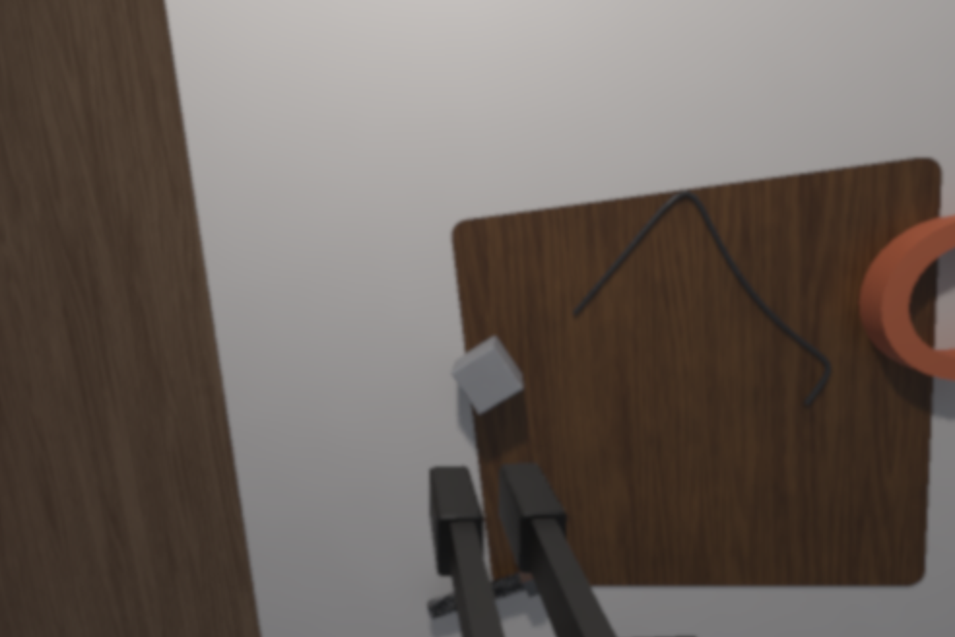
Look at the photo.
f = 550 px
<question>Does the block located at 488,375 sit on the left-hand side of the gripper in this picture?</question>
<answer>No</answer>
<question>Up or down, going by the wrist camera, to point the end effector at the roll of tape located at 903,270? Answer in a sentence.</question>
<answer>I'd say up.</answer>
<question>tell me up or down in the wrist image to point at the bolt located at 499,589
Answer in a sentence.</question>
<answer>It's down.</answer>
<question>how far up or down should you move the gripper, in its own frame, to line up on the spot at 321,67? Answer in a sentence.</question>
<answer>Offset is 176 mm up.</answer>
